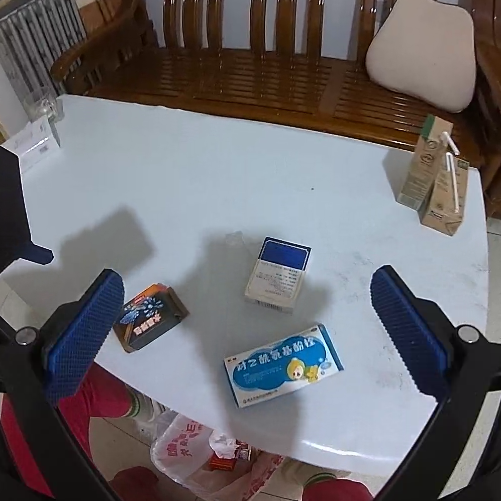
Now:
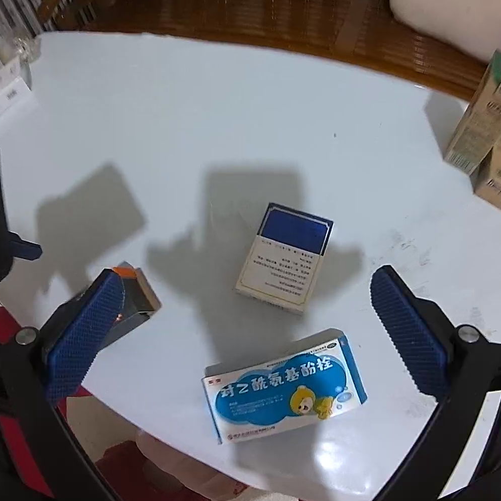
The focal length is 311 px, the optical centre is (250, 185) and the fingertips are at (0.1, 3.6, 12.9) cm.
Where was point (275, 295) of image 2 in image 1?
[273, 298]
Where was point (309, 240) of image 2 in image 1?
[294, 261]
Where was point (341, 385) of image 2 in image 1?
[322, 357]
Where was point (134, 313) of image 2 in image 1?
[169, 317]
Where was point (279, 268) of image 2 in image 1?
[274, 280]
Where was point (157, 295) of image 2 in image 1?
[184, 304]
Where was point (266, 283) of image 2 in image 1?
[266, 290]
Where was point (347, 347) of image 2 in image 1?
[325, 331]
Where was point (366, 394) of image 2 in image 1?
[342, 364]
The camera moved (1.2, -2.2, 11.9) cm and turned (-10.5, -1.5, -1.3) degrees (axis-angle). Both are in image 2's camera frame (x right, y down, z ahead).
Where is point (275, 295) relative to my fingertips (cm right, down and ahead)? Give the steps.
In image 1: (273, 298)
Lens distortion: small
With the camera's turn undone = (273, 298) rotated by (10.5, 1.5, 1.3) degrees = (278, 238)
Parallax in y = 238 - 295 = -57 px
Pixels from centre = 238 - 185 = 53 px
Depth = (focal length * move down - pixels from centre * move ahead) / parallax = (311 * (-2.2) - 53 * 11.9) / (-57) = (-684.2 - 630.7) / (-57) = -1314.9 / (-57) = 23.1 cm
Right of the camera ~ 2.0 cm
Down from the camera ~ 8.7 cm
Offset = (right, down, depth) - fingertips = (2.0, 8.7, 23.1) - (0.1, 3.6, 12.9) = (1.9, 5.1, 10.2) cm
Would the fingertips close on that exact spot? no
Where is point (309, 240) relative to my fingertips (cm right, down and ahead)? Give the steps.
In image 1: (294, 261)
Lens distortion: small
With the camera's turn undone = (294, 261) rotated by (10.5, 1.5, 1.3) degrees = (300, 204)
Parallax in y = 204 - 240 = -36 px
Pixels from centre = 204 - 185 = 19 px
Depth = (focal length * move down - pixels from centre * move ahead) / parallax = (311 * (-2.2) - 19 * 11.9) / (-36) = (-684.2 - 226.1) / (-36) = -910.3 / (-36) = 25.3 cm
Right of the camera ~ 4.9 cm
Down from the camera ~ 4.6 cm
Offset = (right, down, depth) - fingertips = (4.9, 4.6, 25.3) - (0.1, 3.6, 12.9) = (4.8, 1.0, 12.4) cm
Would the fingertips close on that exact spot? no
